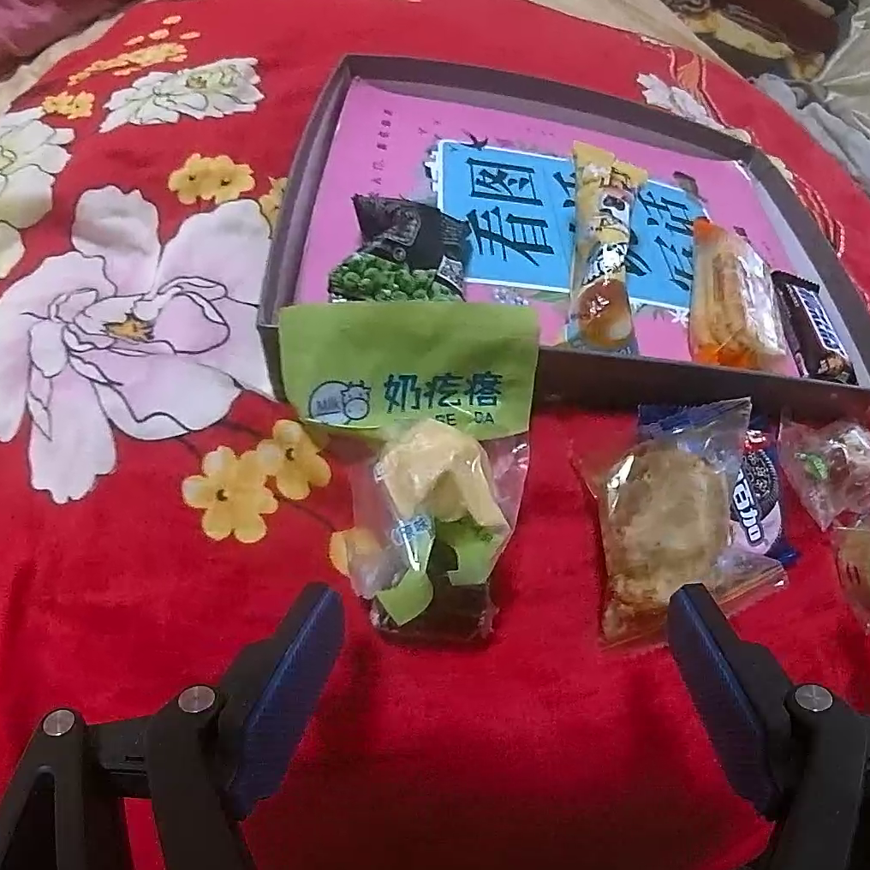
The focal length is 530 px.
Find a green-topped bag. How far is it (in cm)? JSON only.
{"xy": [433, 384], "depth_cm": 15.9}
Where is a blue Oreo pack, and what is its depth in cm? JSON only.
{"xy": [757, 497], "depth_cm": 18.7}
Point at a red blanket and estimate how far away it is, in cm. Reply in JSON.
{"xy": [143, 163], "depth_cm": 18.0}
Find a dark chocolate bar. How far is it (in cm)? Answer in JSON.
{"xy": [823, 357], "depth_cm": 23.1}
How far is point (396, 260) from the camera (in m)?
0.169
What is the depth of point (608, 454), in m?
0.182
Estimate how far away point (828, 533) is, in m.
0.209
